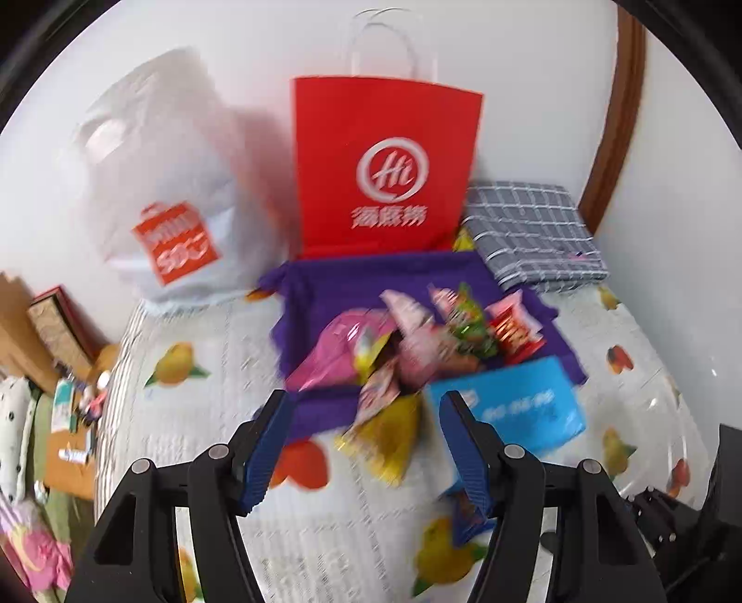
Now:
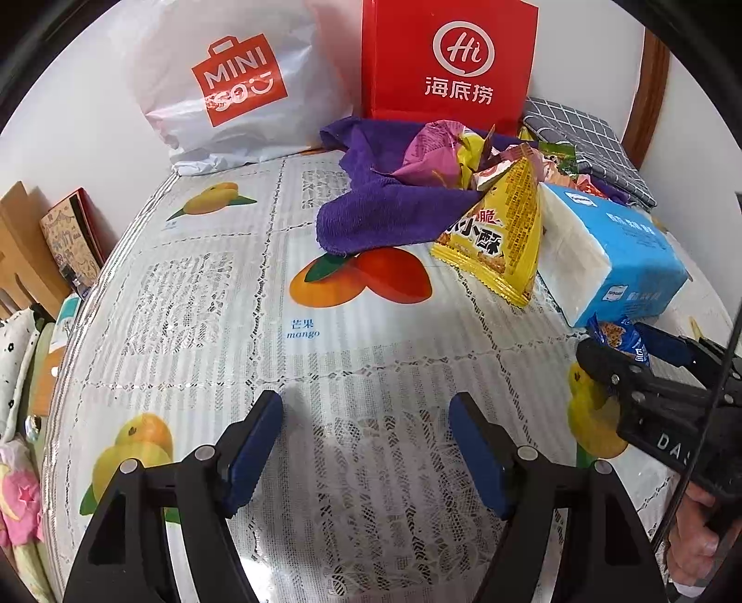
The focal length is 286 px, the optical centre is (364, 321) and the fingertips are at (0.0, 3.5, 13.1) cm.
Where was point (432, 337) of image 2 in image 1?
[324, 513]
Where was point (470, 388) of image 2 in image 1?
[344, 547]
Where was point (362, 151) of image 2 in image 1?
[289, 323]
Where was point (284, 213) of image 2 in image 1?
[232, 394]
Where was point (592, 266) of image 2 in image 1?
[448, 467]
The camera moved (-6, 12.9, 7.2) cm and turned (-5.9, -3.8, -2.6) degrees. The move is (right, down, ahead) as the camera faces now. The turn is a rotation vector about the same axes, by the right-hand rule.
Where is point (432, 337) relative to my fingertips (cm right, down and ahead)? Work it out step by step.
Same point in image 1: (324, 513)
Lens distortion: too large to triangulate
Depth by eye ≈ 14.2 cm
Right of the camera = (x - centre x) × depth / focal length = (432 - 364) × 14.2 / 286 = 3.4 cm
Down from the camera = (y - centre y) × depth / focal length = (337 - 321) × 14.2 / 286 = 0.8 cm
From the fingertips = (right, down, depth) - fingertips = (3.4, 0.8, 14.2) - (0.0, 3.5, 13.1) = (3.4, -2.7, 1.1) cm
Between the fingers? no
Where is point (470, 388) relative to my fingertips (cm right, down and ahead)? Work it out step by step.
Same point in image 1: (344, 547)
Lens distortion: too large to triangulate
Depth by eye ≈ 12.5 cm
Right of the camera ≈ 5.0 cm
Down from the camera ≈ 3.1 cm
From the fingertips = (right, down, depth) - fingertips = (5.0, 3.1, 12.5) - (0.0, 3.5, 13.1) = (5.0, -0.4, -0.6) cm
Between the fingers? maybe
